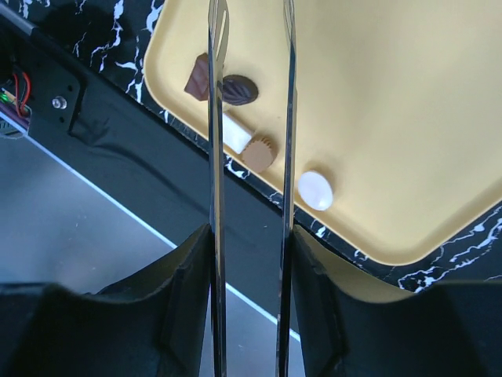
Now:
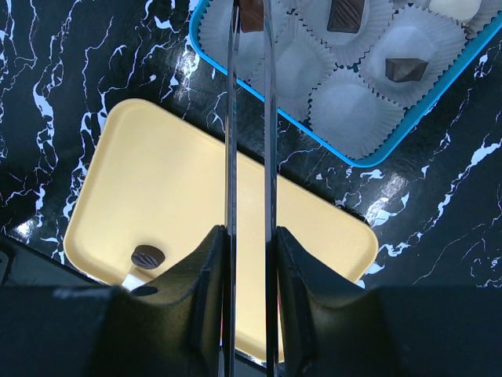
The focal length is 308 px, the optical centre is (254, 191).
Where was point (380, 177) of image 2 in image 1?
out of view
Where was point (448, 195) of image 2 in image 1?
out of view
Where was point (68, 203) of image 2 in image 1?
[154, 9]
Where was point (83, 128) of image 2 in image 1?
out of view
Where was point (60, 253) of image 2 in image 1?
[137, 86]
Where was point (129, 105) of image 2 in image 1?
out of view
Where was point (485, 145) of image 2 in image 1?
out of view
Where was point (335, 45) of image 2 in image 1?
out of view
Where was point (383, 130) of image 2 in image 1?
out of view
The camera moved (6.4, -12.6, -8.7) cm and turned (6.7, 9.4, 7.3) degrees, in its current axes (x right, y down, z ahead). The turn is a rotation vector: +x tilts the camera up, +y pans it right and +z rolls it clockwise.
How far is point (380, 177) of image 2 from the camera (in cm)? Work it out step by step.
Same point in image 1: out of view, so can't triangulate
Depth by eye ≈ 30.6 cm
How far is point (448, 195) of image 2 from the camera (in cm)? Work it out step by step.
Same point in image 1: out of view, so can't triangulate
Depth by eye ≈ 30.6 cm
